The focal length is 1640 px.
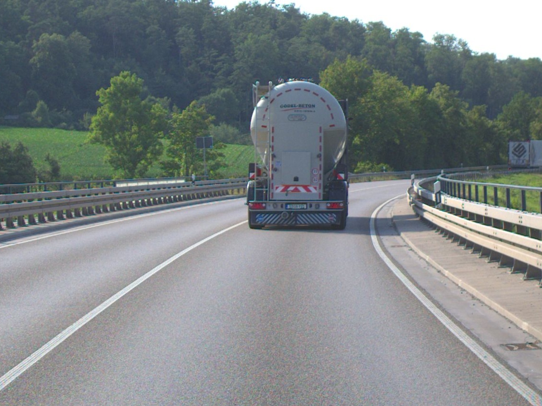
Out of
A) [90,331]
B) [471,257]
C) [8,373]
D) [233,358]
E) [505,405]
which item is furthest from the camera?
[471,257]

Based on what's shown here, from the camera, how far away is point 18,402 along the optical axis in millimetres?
9631

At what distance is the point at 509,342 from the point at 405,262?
10.3m

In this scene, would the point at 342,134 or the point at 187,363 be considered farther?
the point at 342,134

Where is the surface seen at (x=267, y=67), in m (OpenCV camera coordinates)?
(-0.10, -3.39, 41.10)

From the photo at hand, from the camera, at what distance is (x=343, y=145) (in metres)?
42.2

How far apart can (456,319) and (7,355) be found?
4.63 metres

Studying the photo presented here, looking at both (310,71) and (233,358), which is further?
(310,71)

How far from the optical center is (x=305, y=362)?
1157cm

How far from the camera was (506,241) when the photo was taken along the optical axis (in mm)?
24577

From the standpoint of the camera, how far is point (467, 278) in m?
20.0

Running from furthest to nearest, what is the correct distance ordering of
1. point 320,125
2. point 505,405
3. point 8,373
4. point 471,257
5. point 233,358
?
point 320,125
point 471,257
point 233,358
point 8,373
point 505,405

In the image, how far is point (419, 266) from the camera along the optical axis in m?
21.9

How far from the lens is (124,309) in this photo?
15543 mm

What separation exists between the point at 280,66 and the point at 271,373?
30451mm

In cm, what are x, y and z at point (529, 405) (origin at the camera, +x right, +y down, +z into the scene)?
(152, 119, 966)

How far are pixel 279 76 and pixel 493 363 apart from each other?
98.9 feet

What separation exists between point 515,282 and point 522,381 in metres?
7.28

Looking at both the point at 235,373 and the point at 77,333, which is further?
the point at 77,333

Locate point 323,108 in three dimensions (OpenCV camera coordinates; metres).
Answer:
(1.30, -2.36, 40.97)

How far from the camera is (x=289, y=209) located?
40785 mm

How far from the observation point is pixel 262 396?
9896mm

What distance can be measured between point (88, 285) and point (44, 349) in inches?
253
